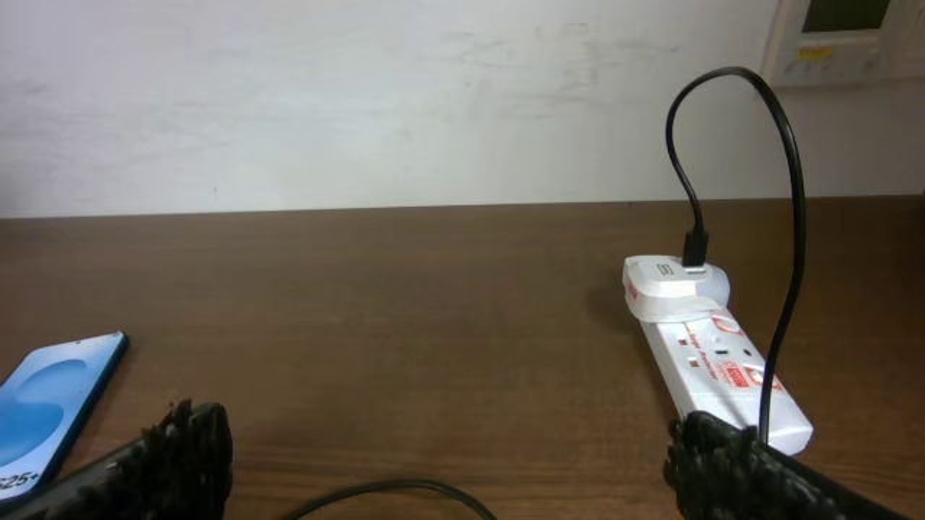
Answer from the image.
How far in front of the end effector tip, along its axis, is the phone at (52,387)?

198 millimetres

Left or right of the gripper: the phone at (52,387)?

left

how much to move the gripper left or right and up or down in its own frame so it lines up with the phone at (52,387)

301 millimetres to the left; 158 millimetres down

